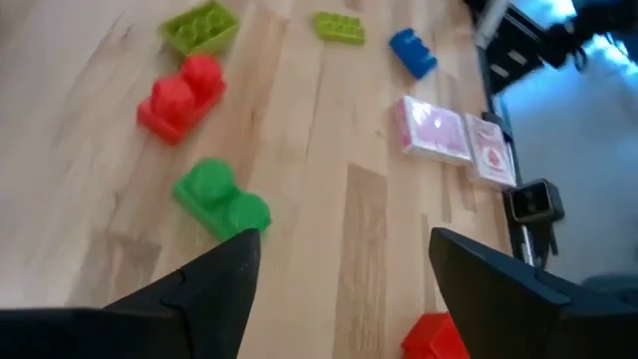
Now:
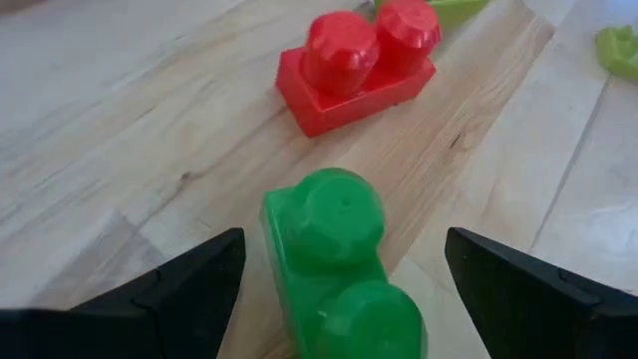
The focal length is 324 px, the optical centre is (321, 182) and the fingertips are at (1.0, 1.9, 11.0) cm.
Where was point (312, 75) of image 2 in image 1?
[163, 115]
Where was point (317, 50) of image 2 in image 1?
[161, 103]
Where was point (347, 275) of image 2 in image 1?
[226, 201]
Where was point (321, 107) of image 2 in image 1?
[177, 131]
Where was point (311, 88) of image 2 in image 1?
[166, 122]
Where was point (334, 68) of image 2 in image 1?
[175, 110]
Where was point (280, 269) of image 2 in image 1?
[199, 214]
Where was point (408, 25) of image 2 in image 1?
[201, 72]
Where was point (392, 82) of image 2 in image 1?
[207, 100]
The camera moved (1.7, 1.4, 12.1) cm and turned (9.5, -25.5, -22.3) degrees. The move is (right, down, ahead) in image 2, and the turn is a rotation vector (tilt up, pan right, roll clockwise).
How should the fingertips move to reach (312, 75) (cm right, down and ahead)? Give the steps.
Same point in image 1: (163, 115)
Lens distortion: small
Without the rotation = (163, 115) rotated by (-9.5, 25.5, 22.3) degrees = (339, 150)
Disparity in y = 150 - 75 = 75 px
Pixels from centre = 150 - 182 = -32 px
Depth = (focal length * move down - pixels from centre * move ahead) / disparity = (324 * 1.4 - (-32) * 12.1) / 75 = (453.6 - (-387.2)) / 75 = 840.8 / 75 = 11.2 cm
Right of the camera = (x - centre x) * depth / focal length = (312 - 321) * 11.2 / 324 = -0.3 cm
Down from the camera = (y - centre y) * depth / focal length = (75 - 182) * 11.2 / 324 = -3.7 cm
From the fingertips = (right, down, depth) - fingertips = (-0.3, -3.7, 11.2) - (1.0, 1.9, 11.0) = (-1.3, -5.6, 0.2) cm
Is that point where the fingertips would close? no
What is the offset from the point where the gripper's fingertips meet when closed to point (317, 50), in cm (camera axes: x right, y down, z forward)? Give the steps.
Same point in image 1: (161, 103)
Lens distortion: small
Without the rotation = (161, 103) rotated by (-9.5, 25.5, 22.3) degrees = (342, 140)
Disparity in y = 140 - 50 = 90 px
Pixels from centre = 140 - 182 = -42 px
Depth = (focal length * move down - pixels from centre * move ahead) / disparity = (324 * 1.4 - (-42) * 12.1) / 90 = (453.6 - (-508.2)) / 90 = 961.8 / 90 = 10.7 cm
Right of the camera = (x - centre x) * depth / focal length = (317 - 321) * 10.7 / 324 = -0.1 cm
Down from the camera = (y - centre y) * depth / focal length = (50 - 182) * 10.7 / 324 = -4.4 cm
From the fingertips = (right, down, depth) - fingertips = (-0.1, -4.4, 10.7) - (1.0, 1.9, 11.0) = (-1.1, -6.3, -0.3) cm
Is that point where the fingertips would close? no
